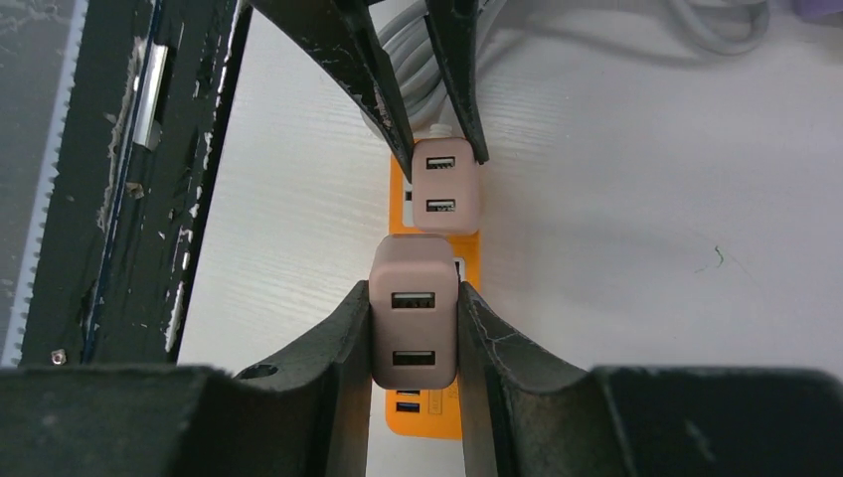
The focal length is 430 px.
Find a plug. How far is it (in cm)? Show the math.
Position in the image: (414, 282)
Edge pixels: (413, 235), (413, 389)
Span in the image = 389 - 235 = 154 px
True span: about 4.7 cm
Distance from the camera = focal length * true span / span in the image = 430 * 4.7 / 154 = 13.1 cm
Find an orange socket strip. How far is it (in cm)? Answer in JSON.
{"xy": [425, 417], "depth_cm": 22.4}
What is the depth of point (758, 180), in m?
0.229
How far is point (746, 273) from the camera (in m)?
0.229
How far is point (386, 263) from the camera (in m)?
0.122
